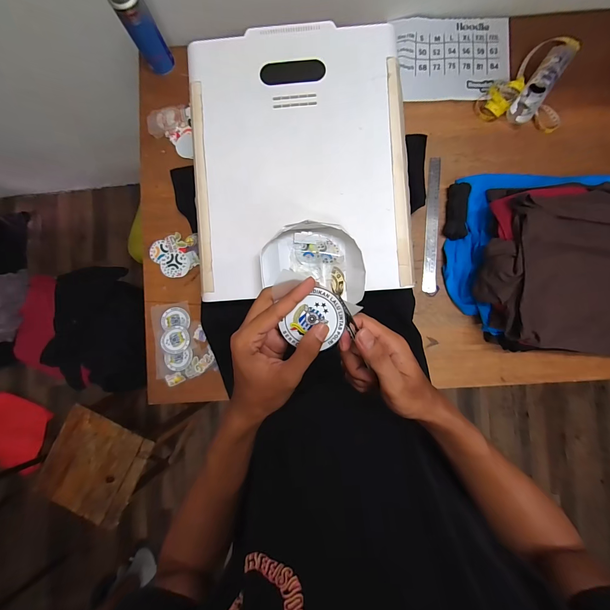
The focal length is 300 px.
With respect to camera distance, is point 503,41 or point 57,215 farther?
point 57,215

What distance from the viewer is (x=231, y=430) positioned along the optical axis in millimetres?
306

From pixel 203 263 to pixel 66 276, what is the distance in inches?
25.90

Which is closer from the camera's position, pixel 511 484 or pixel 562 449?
pixel 511 484

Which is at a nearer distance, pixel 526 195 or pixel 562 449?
pixel 526 195

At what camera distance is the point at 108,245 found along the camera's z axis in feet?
5.091

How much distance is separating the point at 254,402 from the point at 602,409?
1.946m

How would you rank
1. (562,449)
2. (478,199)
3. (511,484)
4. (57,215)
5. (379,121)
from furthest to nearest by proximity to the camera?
1. (57,215)
2. (562,449)
3. (478,199)
4. (379,121)
5. (511,484)

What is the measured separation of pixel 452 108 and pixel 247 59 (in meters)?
0.502

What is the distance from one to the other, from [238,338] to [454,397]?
1.463m

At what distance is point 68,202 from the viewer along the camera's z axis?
1633mm

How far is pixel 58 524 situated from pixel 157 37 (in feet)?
7.132

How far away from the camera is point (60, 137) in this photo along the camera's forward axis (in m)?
1.380

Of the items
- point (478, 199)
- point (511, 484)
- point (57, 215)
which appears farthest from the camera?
point (57, 215)

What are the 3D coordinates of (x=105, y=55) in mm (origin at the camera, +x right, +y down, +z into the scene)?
(-909, -1140, 1351)

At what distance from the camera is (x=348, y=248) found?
0.535m

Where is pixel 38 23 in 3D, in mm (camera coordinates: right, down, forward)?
(-1049, -1111, 1166)

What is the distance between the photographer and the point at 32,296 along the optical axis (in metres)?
0.950

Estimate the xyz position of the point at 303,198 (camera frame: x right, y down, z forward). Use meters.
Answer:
(-0.002, -0.205, 0.569)

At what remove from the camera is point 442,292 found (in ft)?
2.323

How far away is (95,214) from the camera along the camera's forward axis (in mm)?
1596

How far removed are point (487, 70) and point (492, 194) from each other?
32.7 cm

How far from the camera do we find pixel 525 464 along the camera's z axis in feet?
4.699
